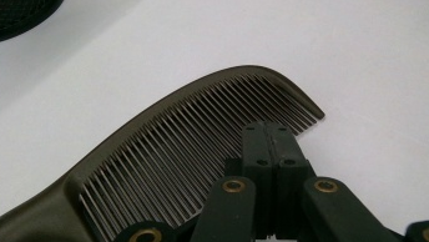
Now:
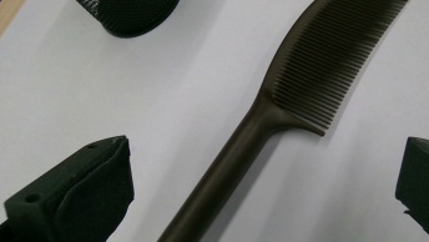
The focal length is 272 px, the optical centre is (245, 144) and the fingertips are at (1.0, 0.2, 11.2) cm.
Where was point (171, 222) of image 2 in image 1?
out of view
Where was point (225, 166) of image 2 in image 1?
out of view
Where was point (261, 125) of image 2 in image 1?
[34, 231]
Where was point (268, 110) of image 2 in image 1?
[58, 211]
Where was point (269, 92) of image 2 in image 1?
[74, 188]
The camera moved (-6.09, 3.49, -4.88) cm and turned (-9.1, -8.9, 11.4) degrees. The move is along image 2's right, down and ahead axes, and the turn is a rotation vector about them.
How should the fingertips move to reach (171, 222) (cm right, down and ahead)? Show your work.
Match in image 1: out of view, so can't triangulate
Estimated depth ≈ 15.0 cm
Right of the camera = (x − centre x) × depth / focal length = (171 − 245) × 15.0 / 272 = -4.1 cm
Down from the camera = (y − centre y) × depth / focal length = (222 − 144) × 15.0 / 272 = 4.3 cm
Offset = (right, down, depth) − fingertips = (-4.1, 4.3, 15.0) − (1.0, 0.2, 11.2) = (-5.1, 4.1, 3.8) cm
If I closed now, would that point be between the fingertips? no
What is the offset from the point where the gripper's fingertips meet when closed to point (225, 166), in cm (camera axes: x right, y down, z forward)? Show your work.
Match in image 1: out of view, so can't triangulate
Estimated depth ≈ 15.1 cm
Right of the camera = (x − centre x) × depth / focal length = (225 − 245) × 15.1 / 272 = -1.1 cm
Down from the camera = (y − centre y) × depth / focal length = (166 − 144) × 15.1 / 272 = 1.2 cm
Offset = (right, down, depth) − fingertips = (-1.1, 1.2, 15.1) − (1.0, 0.2, 11.2) = (-2.1, 1.0, 3.9) cm
If I closed now, would that point be between the fingertips? no
